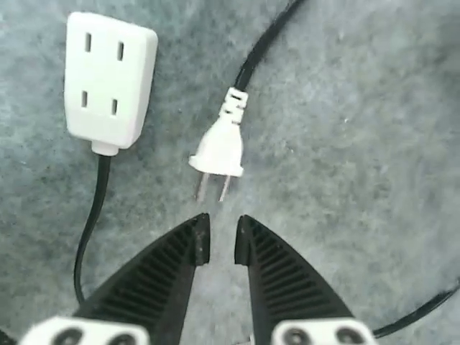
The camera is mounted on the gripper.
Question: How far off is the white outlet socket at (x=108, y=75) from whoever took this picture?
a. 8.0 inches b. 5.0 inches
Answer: b.

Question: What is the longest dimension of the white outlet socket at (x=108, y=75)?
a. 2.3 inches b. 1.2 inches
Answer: a.

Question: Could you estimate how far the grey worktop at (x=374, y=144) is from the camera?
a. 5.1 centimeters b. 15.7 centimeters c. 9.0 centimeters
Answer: b.

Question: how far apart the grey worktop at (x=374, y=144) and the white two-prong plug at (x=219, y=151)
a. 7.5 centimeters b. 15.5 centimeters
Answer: a.

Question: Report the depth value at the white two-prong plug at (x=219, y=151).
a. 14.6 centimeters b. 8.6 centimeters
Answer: a.

